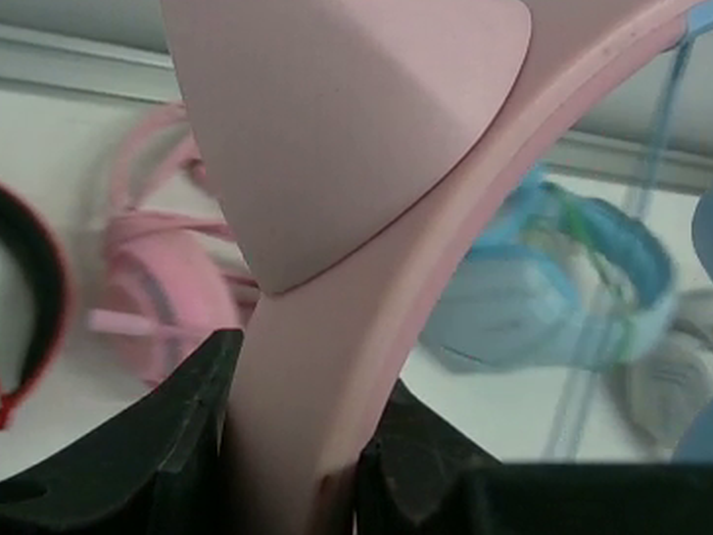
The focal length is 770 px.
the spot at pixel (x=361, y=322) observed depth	8.6 cm
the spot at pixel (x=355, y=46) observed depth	8.4 cm
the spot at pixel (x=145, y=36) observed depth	56.7 cm
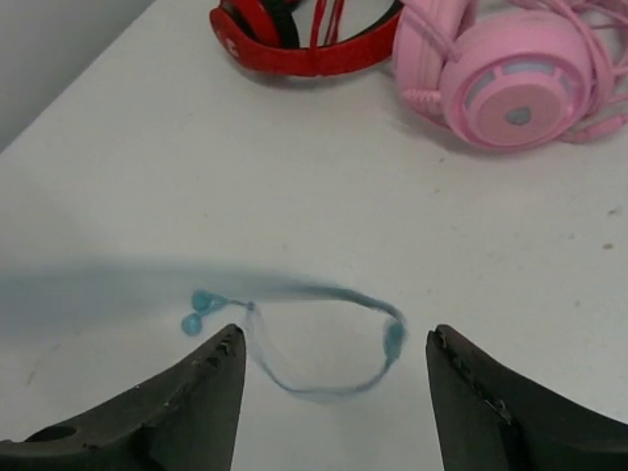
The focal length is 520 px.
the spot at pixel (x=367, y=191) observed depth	42.5 cm
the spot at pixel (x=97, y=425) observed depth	8.0 cm
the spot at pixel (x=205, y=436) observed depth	10.4 cm
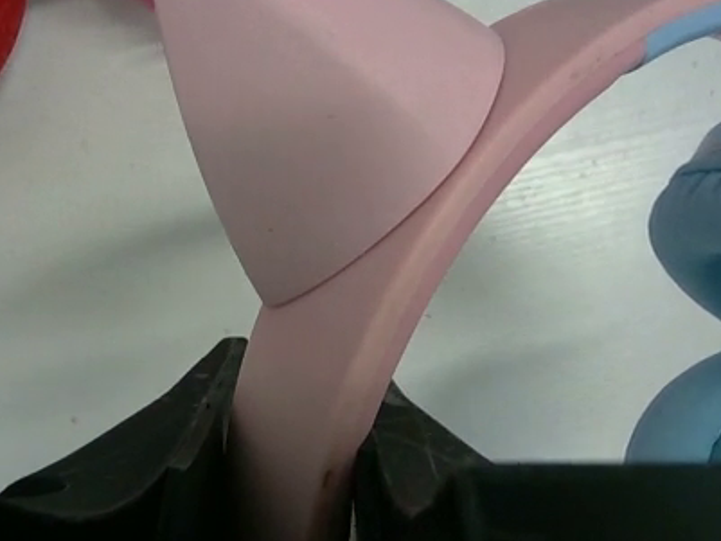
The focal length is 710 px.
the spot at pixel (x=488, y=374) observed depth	35.7 cm
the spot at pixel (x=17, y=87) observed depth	33.3 cm
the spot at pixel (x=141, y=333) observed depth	34.0 cm
